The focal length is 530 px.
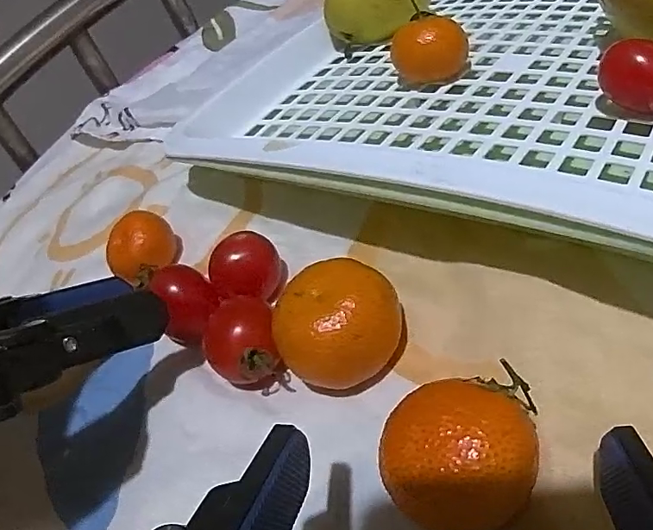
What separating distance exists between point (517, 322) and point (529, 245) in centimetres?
3.1

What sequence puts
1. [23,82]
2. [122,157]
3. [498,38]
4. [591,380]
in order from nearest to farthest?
[591,380], [498,38], [122,157], [23,82]

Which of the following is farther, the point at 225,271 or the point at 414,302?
the point at 225,271

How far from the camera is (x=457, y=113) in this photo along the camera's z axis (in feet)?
0.740

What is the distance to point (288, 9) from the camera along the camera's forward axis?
1.558ft

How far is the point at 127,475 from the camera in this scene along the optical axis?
18.1cm

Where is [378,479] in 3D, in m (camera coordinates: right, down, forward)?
(0.013, 0.061, 0.141)

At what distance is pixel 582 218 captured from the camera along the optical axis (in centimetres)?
12.2

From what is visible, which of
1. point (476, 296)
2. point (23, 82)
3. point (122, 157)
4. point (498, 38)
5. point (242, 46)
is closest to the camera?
point (476, 296)

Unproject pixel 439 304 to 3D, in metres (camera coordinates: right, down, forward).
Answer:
(0.037, 0.013, 0.172)

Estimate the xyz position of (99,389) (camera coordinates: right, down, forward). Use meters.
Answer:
(-0.106, 0.053, 0.222)

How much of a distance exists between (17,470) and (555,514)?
23.5cm

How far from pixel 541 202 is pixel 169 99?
0.362m

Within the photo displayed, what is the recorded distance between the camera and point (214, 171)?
305 millimetres

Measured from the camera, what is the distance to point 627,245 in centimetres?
11.6

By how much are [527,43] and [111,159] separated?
0.315 meters

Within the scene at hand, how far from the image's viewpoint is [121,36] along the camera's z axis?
1.543m

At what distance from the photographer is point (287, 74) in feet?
1.064

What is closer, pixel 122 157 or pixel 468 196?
pixel 468 196

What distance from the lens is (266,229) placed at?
0.246 m

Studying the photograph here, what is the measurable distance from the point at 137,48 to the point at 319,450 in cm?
176.2

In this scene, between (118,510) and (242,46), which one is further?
(242,46)

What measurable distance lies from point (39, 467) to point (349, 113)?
230 millimetres
